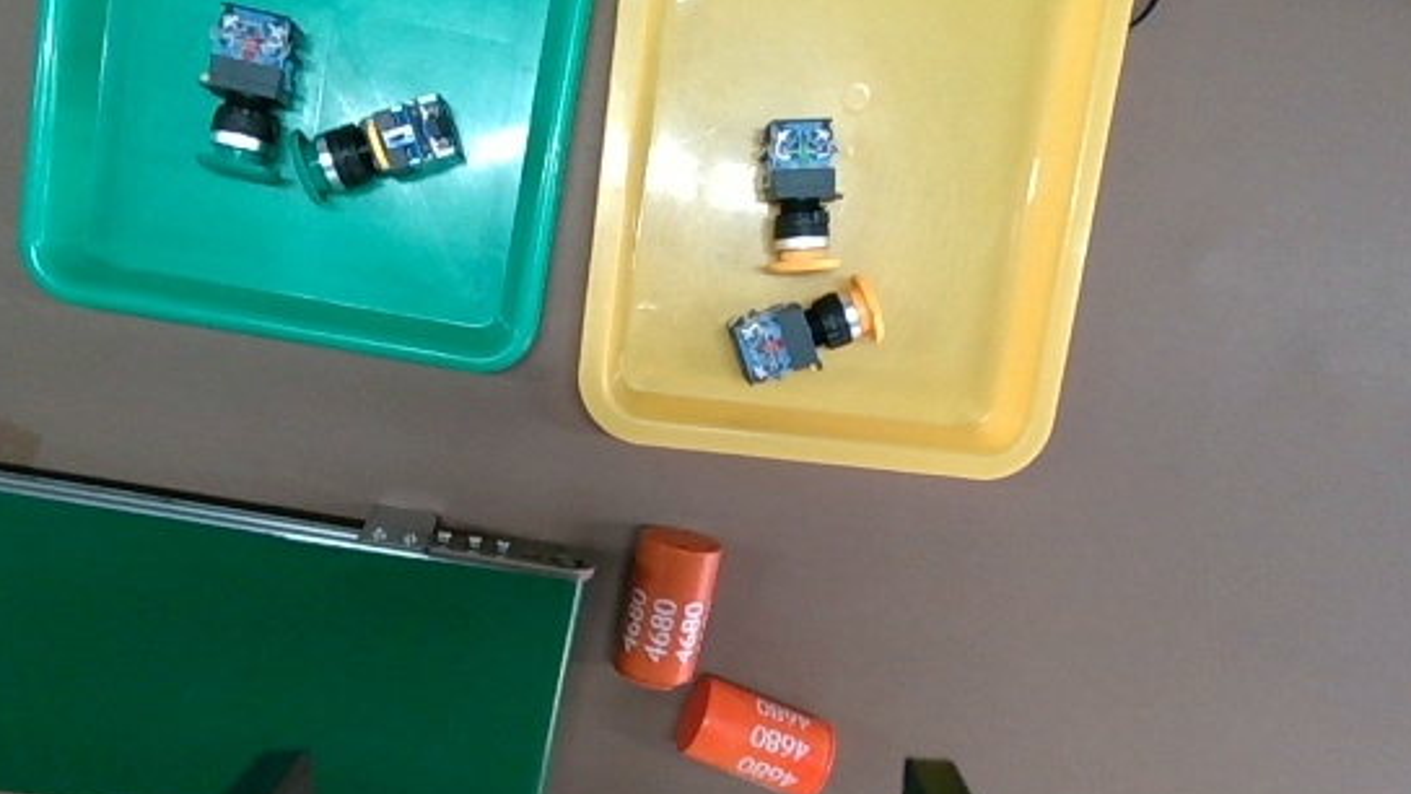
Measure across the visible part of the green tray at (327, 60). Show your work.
Real size ≈ 25.4 cm
Endpoints: (40, 36), (577, 82)
Size in pixels = √((577 - 40)² + (82 - 36)²) = 539 px
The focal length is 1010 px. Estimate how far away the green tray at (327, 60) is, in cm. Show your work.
Depth = focal length · real size / size in pixels = 1010 · 25.4 / 539 = 47.6 cm
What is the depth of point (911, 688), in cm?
60.4
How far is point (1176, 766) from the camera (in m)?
0.633
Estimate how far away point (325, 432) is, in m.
0.538
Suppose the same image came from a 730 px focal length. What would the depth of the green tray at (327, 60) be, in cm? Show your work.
Depth = focal length · real size / size in pixels = 730 · 25.4 / 539 = 34.4 cm
